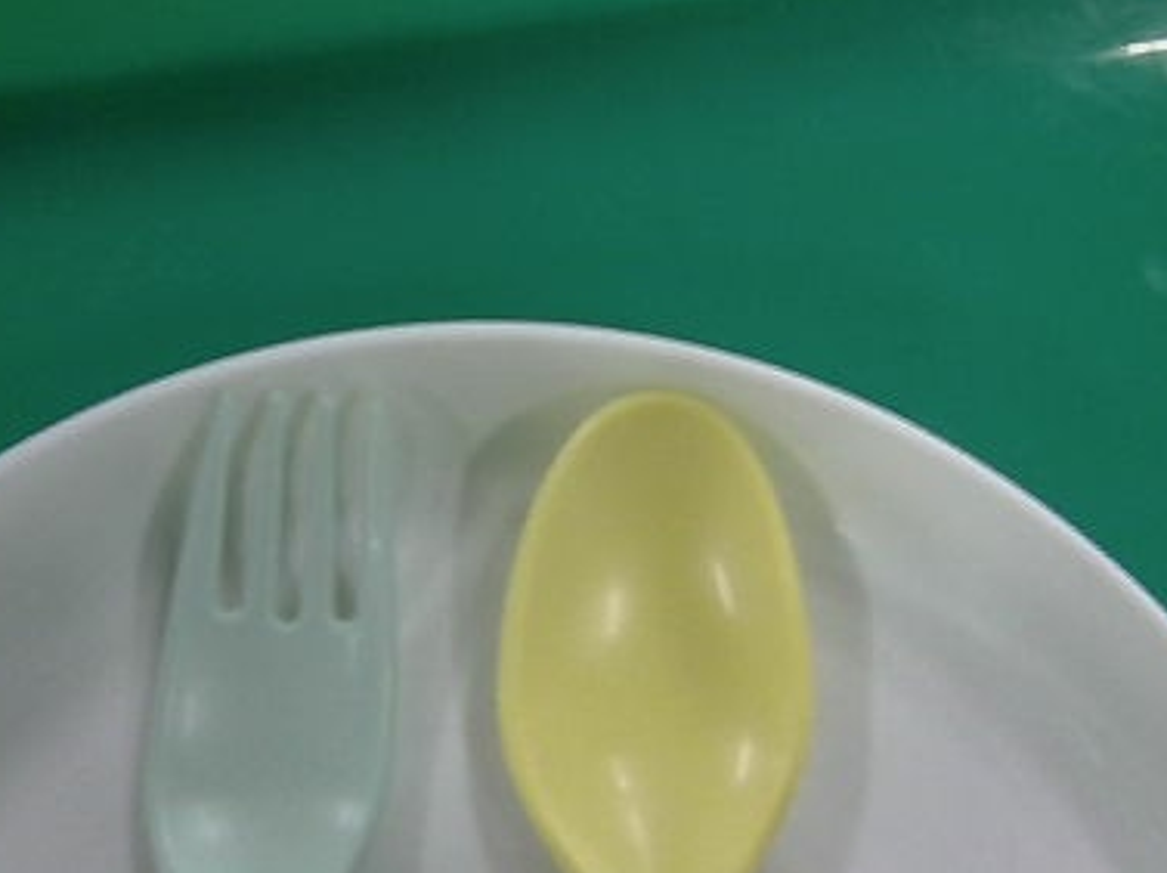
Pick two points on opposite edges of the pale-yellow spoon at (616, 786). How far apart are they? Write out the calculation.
Real span: about 2.9 cm
Endpoints: (515, 786), (797, 786)
Span in pixels = 797 - 515 = 282 px
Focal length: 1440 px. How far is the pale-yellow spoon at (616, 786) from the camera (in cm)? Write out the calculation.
Depth = focal length * real span / span in pixels = 1440 * 2.9 / 282 = 14.8 cm
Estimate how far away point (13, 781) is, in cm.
15.4
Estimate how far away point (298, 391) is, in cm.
14.9
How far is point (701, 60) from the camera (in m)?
0.171
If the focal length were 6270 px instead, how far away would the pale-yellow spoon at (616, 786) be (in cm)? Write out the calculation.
Depth = focal length * real span / span in pixels = 6270 * 2.9 / 282 = 64.5 cm
